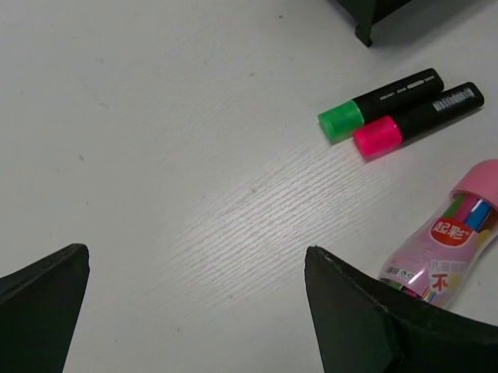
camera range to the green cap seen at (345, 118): 33.7 cm
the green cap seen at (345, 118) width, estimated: 3.5 cm
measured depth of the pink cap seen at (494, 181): 27.1 cm
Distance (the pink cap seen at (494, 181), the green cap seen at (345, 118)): 12.2 cm
